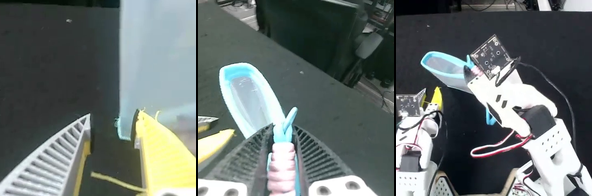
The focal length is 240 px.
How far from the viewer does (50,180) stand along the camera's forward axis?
9.2cm

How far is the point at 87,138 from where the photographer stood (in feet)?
0.40

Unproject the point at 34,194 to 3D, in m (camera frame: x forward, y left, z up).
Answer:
(0.086, 0.021, -0.032)

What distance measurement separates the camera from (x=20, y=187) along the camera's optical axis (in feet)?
0.28

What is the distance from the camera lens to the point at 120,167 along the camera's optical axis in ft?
0.81

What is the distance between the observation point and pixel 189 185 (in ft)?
0.27

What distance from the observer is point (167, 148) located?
0.332 feet

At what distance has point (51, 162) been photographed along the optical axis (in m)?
0.10

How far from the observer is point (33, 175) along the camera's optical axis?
9.0 centimetres

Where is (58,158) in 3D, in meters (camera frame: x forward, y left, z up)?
(0.099, 0.015, -0.024)

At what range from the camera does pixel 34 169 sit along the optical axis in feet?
0.30

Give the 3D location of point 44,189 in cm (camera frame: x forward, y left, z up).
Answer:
(8.8, 1.8, -3.1)
